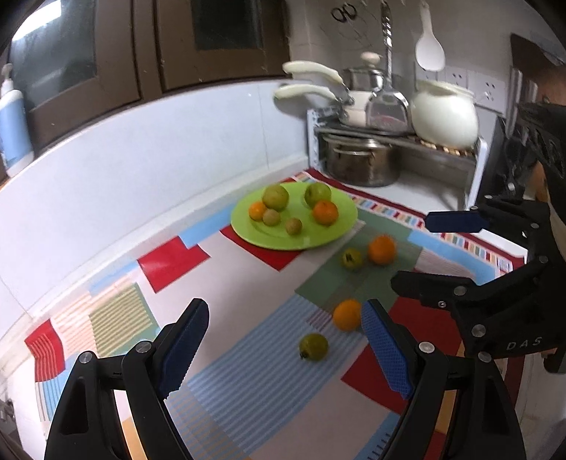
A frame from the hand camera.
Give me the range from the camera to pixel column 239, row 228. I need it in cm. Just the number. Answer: 36.8
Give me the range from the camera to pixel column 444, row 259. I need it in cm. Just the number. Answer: 28.5
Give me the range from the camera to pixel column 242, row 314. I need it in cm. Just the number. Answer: 25.2
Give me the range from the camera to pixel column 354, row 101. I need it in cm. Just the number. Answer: 42.2
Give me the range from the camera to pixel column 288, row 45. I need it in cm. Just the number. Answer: 46.7
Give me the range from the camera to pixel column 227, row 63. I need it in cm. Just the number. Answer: 38.6
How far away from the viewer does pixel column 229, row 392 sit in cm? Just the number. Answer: 17.3
